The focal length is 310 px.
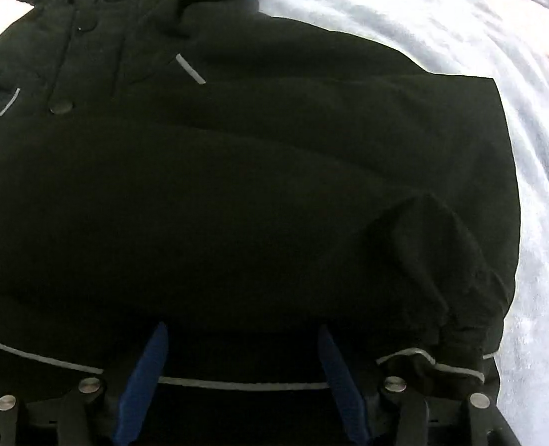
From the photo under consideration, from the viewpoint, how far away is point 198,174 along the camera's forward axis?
0.099 m

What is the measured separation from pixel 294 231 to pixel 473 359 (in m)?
0.094

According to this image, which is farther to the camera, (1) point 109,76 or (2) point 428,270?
(1) point 109,76

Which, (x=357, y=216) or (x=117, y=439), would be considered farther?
(x=357, y=216)

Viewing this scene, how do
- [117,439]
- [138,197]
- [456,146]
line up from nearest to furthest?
[117,439]
[138,197]
[456,146]

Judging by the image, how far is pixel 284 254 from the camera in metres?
0.102

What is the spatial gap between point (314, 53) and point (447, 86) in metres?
0.075

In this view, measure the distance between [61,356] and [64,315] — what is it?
0.017m

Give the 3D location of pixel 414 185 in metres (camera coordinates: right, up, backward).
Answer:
(0.059, 0.016, -0.119)

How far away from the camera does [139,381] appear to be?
7.2 centimetres

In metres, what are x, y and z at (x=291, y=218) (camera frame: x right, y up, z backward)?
(0.006, 0.002, -0.100)

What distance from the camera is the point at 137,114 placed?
0.395 ft

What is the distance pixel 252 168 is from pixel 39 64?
17.4cm

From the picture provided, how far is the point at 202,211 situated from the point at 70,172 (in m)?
0.054

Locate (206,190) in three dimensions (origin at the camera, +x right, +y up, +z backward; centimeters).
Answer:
(-2.2, 1.1, -9.8)

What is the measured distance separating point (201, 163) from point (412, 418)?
99 millimetres

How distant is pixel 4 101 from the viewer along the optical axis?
5.05 inches

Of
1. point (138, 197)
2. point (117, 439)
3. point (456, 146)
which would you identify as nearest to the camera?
point (117, 439)

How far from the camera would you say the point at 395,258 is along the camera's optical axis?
104 mm

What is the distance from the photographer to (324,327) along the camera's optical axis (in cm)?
10.5

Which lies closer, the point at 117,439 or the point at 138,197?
the point at 117,439

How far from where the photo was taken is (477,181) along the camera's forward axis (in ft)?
0.402

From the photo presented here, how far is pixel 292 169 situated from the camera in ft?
0.345
